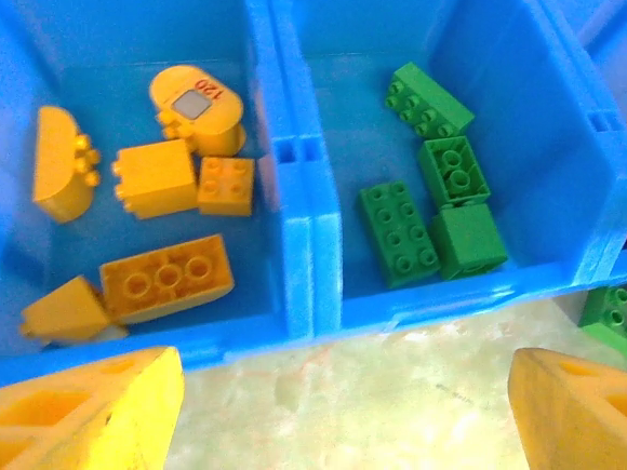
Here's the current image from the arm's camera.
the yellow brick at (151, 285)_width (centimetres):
3
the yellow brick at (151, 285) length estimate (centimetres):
6
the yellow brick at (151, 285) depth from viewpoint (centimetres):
23
